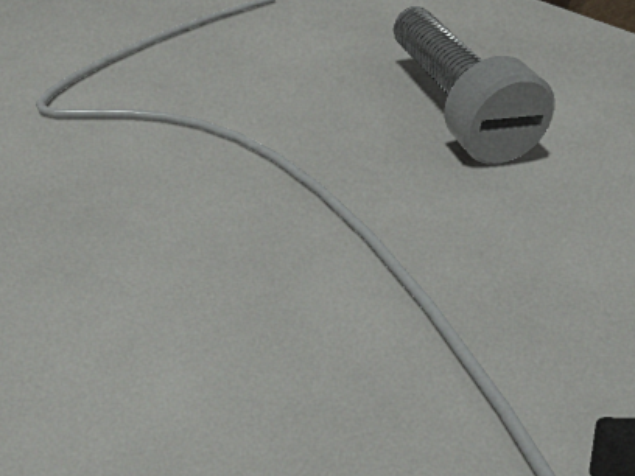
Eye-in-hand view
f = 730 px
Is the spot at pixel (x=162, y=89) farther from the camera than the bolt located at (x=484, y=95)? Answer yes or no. yes
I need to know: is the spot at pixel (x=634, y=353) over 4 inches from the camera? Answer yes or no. yes
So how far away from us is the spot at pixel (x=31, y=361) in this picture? 6.0 inches
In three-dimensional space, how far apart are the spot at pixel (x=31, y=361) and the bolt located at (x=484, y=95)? 5.5 inches
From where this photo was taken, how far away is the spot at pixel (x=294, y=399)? 5.8 inches
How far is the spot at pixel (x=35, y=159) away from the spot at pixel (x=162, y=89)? 2.3 inches
